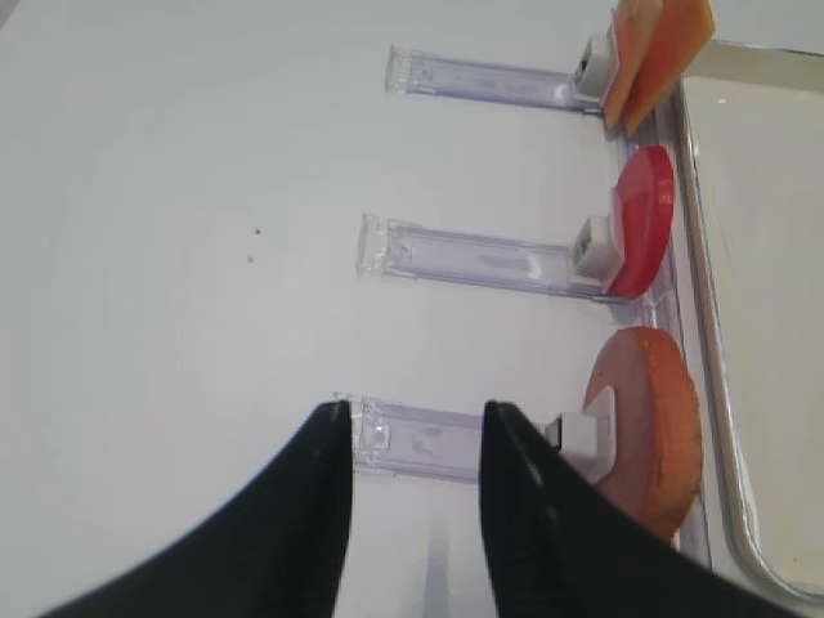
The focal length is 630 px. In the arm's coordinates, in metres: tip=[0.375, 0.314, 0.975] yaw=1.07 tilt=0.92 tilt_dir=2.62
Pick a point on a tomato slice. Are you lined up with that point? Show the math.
Tomato slice: at (645, 189)
Spot straight below the gripper: (399, 568)
Error right in the image ~ 0.122 m
Error up in the image ~ 0.166 m
Image right, in the arm's axes = (cos(yaw), sin(yaw)) = (cos(1.07), sin(1.07)) = (0.480, 0.877)
Image up, in the arm's axes = (-sin(yaw), cos(yaw)) = (-0.877, 0.480)
Move = error right * image right + error up * image up = 0.122 * (0.480, 0.877) + 0.166 * (-0.877, 0.480) = (-0.087, 0.187) m
Goal = tip + move = (0.375, 0.314) + (-0.087, 0.187) = (0.288, 0.501) m
Distance to move = sqrt((-0.087)**2 + 0.187**2) = 0.206 m
Lined up (within 0.02 m)? 0.206 >= 0.02, so no
